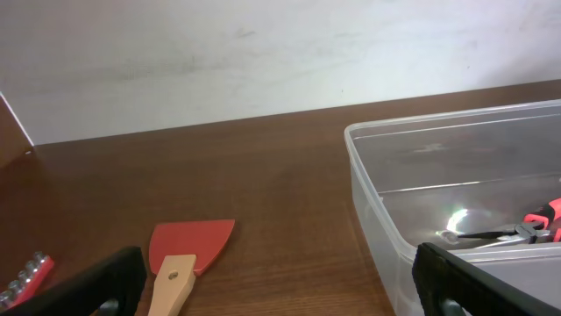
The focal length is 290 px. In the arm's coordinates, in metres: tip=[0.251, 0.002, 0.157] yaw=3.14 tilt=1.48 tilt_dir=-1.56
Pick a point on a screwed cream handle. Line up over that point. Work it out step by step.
Screwed cream handle: pixel (173, 282)
Spot straight below the gripper: below the image
Error right in the image ≈ -0.120 m
Error up in the image ≈ 0.106 m
Image right, in the arm's axes = (cos(yaw), sin(yaw)) = (cos(3.14), sin(3.14)) = (-1.000, 0.002)
Image up, in the arm's axes = (-sin(yaw), cos(yaw)) = (-0.002, -1.000)
Move = error right × image right + error up × image up = -0.120 × (-1.000, 0.002) + 0.106 × (-0.002, -1.000) = (0.120, -0.106) m
New position = tip + move = (0.251, 0.002) + (0.120, -0.106) = (0.371, -0.104) m
Distance to move = √(0.120² + (-0.106)²) = 0.160 m
Lined up to begin with (within 0.02 m)? 0.160 ≥ 0.02, so no
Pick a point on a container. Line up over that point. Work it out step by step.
Container: pixel (454, 171)
Spot straight below the gripper: below the image
Error right in the image ≈ 0.201 m
Error up in the image ≈ 0.230 m
Image right, in the arm's axes = (cos(yaw), sin(yaw)) = (cos(3.14), sin(3.14)) = (-1.000, 0.002)
Image up, in the arm's axes = (-sin(yaw), cos(yaw)) = (-0.002, -1.000)
Move = error right × image right + error up × image up = 0.201 × (-1.000, 0.002) + 0.230 × (-0.002, -1.000) = (-0.201, -0.230) m
New position = tip + move = (0.251, 0.002) + (-0.201, -0.230) = (0.050, -0.228) m
Distance to move = √((-0.201)² + (-0.230)²) = 0.305 m
Lined up to begin with (within 0.02 m)? 0.305 ≥ 0.02, so no
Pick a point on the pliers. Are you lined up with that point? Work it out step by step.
Pliers: pixel (529, 232)
Spot straight below the gripper: below the image
Error right in the image ≈ 0.224 m
Error up in the image ≈ 0.133 m
Image right, in the arm's axes = (cos(yaw), sin(yaw)) = (cos(3.14), sin(3.14)) = (-1.000, 0.002)
Image up, in the arm's axes = (-sin(yaw), cos(yaw)) = (-0.002, -1.000)
Move = error right × image right + error up × image up = 0.224 × (-1.000, 0.002) + 0.133 × (-0.002, -1.000) = (-0.224, -0.133) m
New position = tip + move = (0.251, 0.002) + (-0.224, -0.133) = (0.027, -0.131) m
Distance to move = √((-0.224)² + (-0.133)²) = 0.261 m
Lined up (within 0.02 m)? 0.261 ≥ 0.02, so no
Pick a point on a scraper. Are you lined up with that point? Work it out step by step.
Scraper: pixel (188, 242)
Spot straight below the gripper: below the image
Error right in the image ≈ -0.120 m
Error up in the image ≈ 0.156 m
Image right, in the arm's axes = (cos(yaw), sin(yaw)) = (cos(3.14), sin(3.14)) = (-1.000, 0.002)
Image up, in the arm's axes = (-sin(yaw), cos(yaw)) = (-0.002, -1.000)
Move = error right × image right + error up × image up = -0.120 × (-1.000, 0.002) + 0.156 × (-0.002, -1.000) = (0.120, -0.156) m
New position = tip + move = (0.251, 0.002) + (0.120, -0.156) = (0.371, -0.154) m
Distance to move = √(0.120² + (-0.156)²) = 0.197 m
Lined up (within 0.02 m)? 0.197 ≥ 0.02, so no
